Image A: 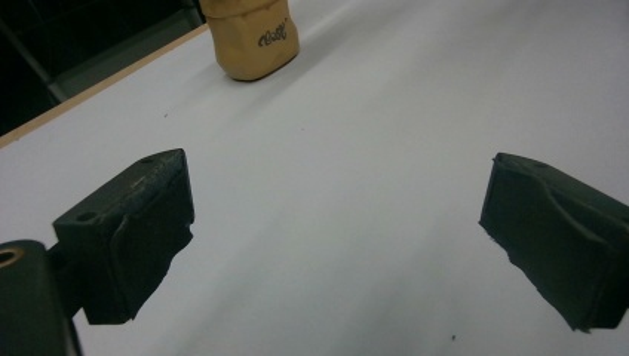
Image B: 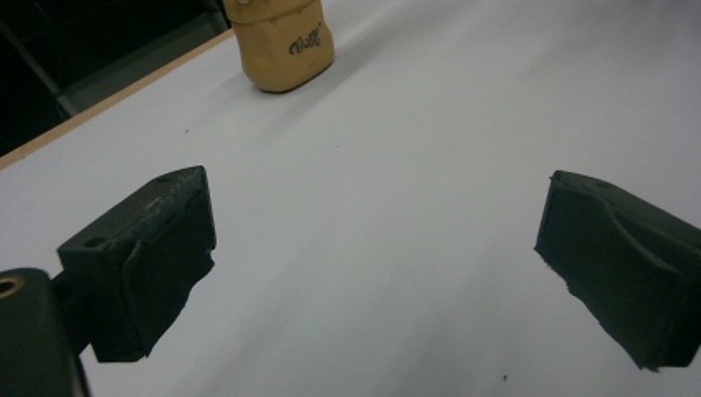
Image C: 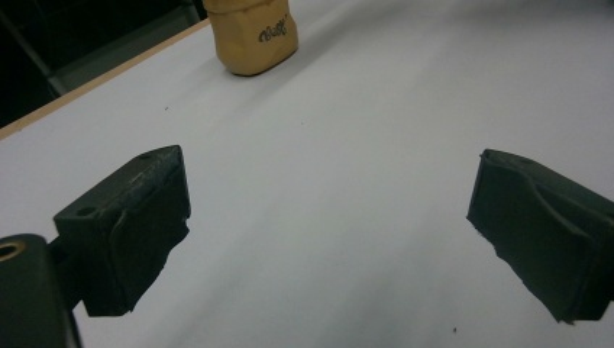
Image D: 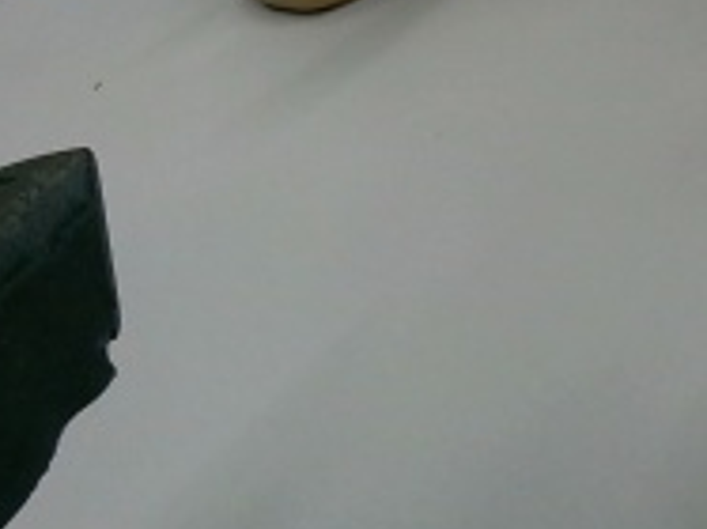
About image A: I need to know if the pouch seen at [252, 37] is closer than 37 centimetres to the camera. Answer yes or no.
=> yes
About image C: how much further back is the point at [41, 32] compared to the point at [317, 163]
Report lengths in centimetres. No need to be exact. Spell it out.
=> one hundred eight centimetres
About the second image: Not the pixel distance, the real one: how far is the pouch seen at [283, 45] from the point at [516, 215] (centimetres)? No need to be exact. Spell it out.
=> twenty-two centimetres
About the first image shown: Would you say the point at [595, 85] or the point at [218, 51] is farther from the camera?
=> the point at [218, 51]
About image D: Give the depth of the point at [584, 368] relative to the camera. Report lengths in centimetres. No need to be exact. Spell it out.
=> seventeen centimetres
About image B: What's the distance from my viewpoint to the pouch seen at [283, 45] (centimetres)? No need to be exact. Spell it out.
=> twenty-eight centimetres
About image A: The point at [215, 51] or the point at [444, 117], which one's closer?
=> the point at [444, 117]
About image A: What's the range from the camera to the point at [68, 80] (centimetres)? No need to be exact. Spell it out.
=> one hundred thirty-nine centimetres
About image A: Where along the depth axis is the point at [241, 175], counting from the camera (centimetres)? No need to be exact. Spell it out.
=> twenty-two centimetres
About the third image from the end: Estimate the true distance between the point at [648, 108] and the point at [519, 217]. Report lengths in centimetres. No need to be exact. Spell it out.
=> eleven centimetres
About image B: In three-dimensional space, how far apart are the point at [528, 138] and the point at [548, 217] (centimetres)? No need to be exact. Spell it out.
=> fourteen centimetres
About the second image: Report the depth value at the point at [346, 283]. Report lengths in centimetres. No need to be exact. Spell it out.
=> sixteen centimetres
